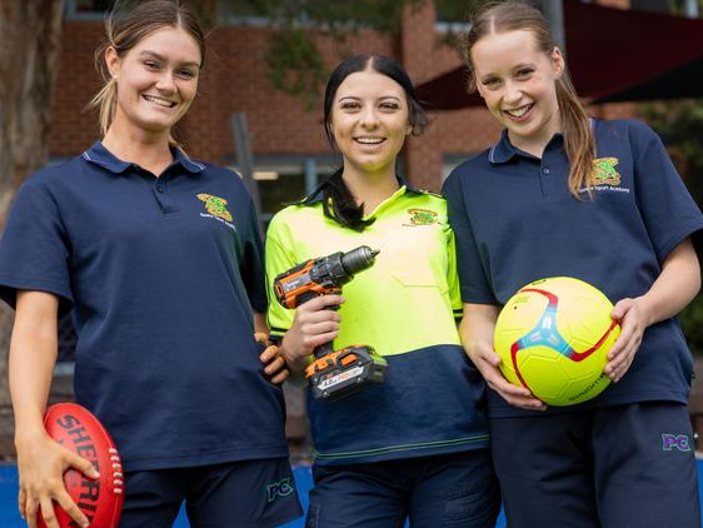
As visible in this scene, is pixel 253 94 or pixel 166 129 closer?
pixel 166 129

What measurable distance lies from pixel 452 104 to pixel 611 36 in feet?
5.42

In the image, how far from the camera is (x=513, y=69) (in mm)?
3003

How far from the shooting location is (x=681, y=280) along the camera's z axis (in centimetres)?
287

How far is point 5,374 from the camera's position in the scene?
9.27 m

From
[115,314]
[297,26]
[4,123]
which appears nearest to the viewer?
[115,314]

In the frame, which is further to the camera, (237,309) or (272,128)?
(272,128)

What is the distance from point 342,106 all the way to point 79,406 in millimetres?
1154

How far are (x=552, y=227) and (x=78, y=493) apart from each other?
4.63 feet

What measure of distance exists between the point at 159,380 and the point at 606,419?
119 cm

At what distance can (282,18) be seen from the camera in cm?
1156

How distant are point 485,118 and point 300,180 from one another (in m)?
2.76

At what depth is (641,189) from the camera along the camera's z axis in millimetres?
2953

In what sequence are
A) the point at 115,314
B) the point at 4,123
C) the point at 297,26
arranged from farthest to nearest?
the point at 297,26, the point at 4,123, the point at 115,314

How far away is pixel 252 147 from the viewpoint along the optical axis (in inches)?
540

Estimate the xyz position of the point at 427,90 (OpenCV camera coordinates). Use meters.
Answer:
(0.65, -1.50, 9.20)

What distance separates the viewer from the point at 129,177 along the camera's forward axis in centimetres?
285

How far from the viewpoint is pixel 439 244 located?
309 centimetres

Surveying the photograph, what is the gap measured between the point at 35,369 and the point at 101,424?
22 centimetres

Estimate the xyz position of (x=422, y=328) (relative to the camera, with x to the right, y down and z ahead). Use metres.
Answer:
(0.20, 0.18, 2.99)

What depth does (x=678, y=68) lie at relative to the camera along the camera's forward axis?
8.41 metres

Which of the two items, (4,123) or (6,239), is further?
(4,123)

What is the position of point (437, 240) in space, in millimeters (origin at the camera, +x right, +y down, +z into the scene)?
(249, -67, 3090)
